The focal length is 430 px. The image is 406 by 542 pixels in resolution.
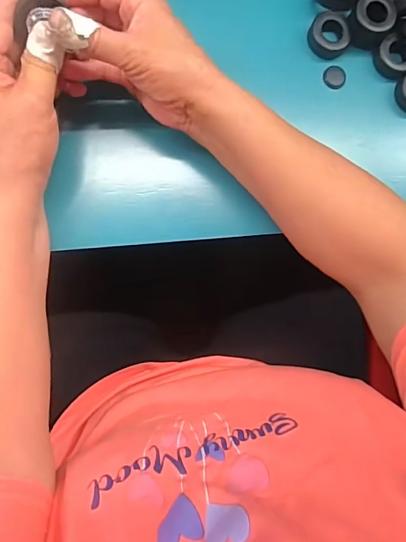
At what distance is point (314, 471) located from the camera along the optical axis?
0.871 feet

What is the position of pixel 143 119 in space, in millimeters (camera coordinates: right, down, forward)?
(-51, -130, 361)

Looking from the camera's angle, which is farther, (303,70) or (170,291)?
(170,291)

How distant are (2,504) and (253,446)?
0.161 meters

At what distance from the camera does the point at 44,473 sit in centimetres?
31.5

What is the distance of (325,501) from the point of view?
244 mm

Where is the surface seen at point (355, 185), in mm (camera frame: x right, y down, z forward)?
(111, -63, 305)

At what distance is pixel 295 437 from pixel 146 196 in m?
0.220

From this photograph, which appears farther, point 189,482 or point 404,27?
point 404,27

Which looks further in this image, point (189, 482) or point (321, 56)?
point (321, 56)

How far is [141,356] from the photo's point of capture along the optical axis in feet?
1.973

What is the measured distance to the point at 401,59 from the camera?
1.289 feet

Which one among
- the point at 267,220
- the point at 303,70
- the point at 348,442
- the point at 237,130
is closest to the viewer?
the point at 348,442

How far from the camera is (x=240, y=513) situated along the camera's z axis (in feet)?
0.794

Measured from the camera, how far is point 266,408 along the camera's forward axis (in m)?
0.336

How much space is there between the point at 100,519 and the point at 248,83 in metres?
0.369

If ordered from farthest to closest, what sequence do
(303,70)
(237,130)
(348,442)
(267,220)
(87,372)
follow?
1. (87,372)
2. (303,70)
3. (267,220)
4. (237,130)
5. (348,442)

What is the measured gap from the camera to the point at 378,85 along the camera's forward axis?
393 mm

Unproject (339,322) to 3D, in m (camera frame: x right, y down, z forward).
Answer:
(0.169, 0.063, 0.524)

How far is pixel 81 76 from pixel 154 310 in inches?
13.38

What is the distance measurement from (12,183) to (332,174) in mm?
225

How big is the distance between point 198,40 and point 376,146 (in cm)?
19.5

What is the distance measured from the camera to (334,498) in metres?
0.244
